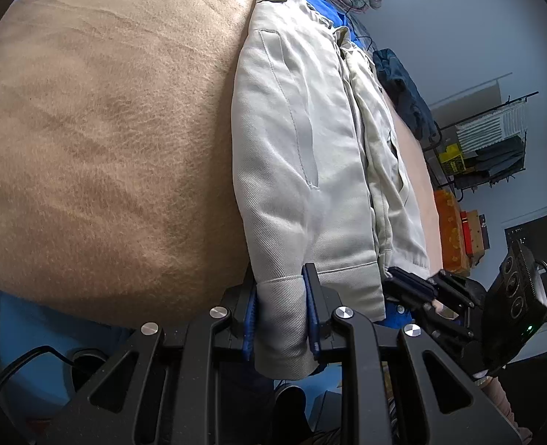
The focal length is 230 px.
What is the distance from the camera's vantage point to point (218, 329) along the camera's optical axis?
0.244ft

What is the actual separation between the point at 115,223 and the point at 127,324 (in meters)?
0.051

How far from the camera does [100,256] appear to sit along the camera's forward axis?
85 mm

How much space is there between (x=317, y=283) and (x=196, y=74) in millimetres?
164

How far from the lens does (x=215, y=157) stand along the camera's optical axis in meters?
0.138

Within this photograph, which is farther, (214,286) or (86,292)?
(214,286)

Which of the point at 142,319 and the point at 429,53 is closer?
the point at 142,319

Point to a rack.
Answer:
[525, 151]

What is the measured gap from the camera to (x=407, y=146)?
50.2 cm

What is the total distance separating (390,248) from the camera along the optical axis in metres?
0.217

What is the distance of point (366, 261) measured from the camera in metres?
0.165

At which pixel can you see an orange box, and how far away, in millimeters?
(449, 233), 1589 millimeters

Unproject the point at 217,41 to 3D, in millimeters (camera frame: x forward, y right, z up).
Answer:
(156, -53, 165)

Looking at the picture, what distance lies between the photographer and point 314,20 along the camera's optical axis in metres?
0.276

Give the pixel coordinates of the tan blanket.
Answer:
(94, 145)

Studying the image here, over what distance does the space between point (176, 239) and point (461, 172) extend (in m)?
3.352

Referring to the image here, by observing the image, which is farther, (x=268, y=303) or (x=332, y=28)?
(x=332, y=28)

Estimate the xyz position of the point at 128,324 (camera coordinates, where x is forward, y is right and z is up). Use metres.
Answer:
(0.091, -0.074, -0.052)

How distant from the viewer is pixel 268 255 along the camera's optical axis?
0.341 ft

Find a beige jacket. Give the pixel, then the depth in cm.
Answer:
[297, 145], 14.5 cm

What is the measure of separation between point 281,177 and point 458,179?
11.129 feet

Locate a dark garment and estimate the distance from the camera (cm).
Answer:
(404, 86), 50.6 cm
